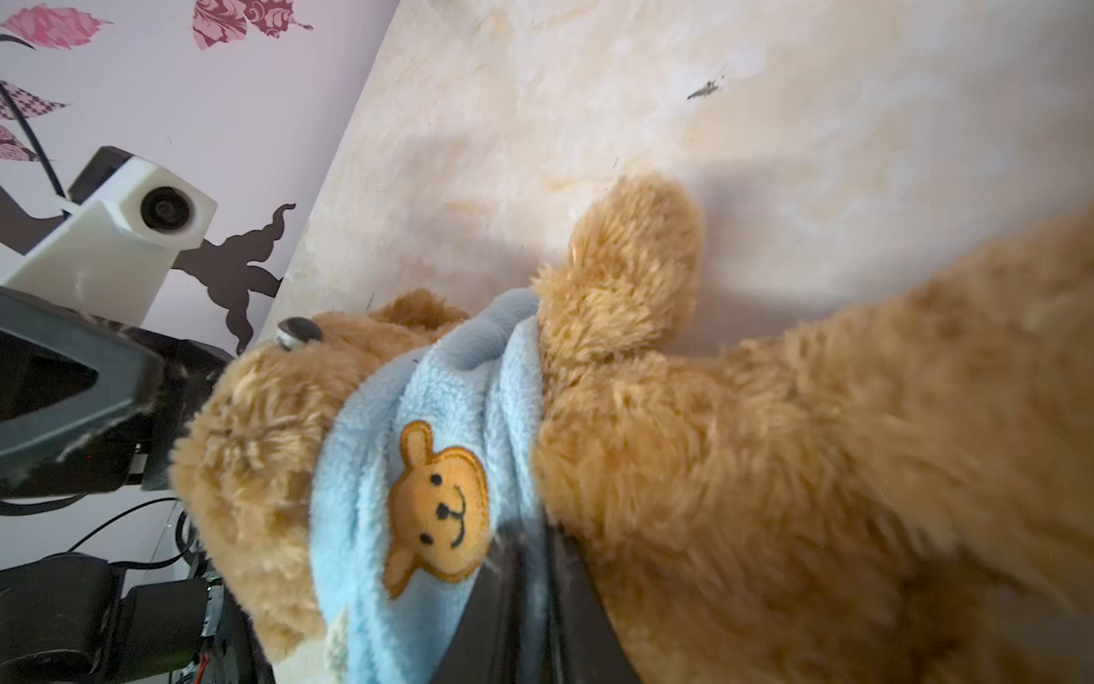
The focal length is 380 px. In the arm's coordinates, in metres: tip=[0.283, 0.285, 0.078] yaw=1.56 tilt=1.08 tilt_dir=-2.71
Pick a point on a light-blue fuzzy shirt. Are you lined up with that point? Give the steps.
Light-blue fuzzy shirt: at (423, 473)
Where the gripper would land if lowered straight down: (642, 535)
Gap right in the picture ≈ -0.015 m
Gap up in the picture ≈ 0.015 m
Picture right, in the arm's axes = (cos(yaw), sin(yaw)) = (cos(1.56), sin(1.56)) = (0.011, 1.000)
Picture up, in the arm's axes = (-sin(yaw), cos(yaw)) = (-1.000, 0.011)
Move = gap right × picture right + gap up × picture up = -0.015 × (0.011, 1.000) + 0.015 × (-1.000, 0.011) = (-0.015, -0.015) m
Target = tip + move = (0.283, 0.285) + (-0.015, -0.015) = (0.268, 0.270) m
Distance to move = √((-0.015)² + (-0.015)²) = 0.021 m
Lined up (within 0.02 m)? 0.021 ≥ 0.02, so no
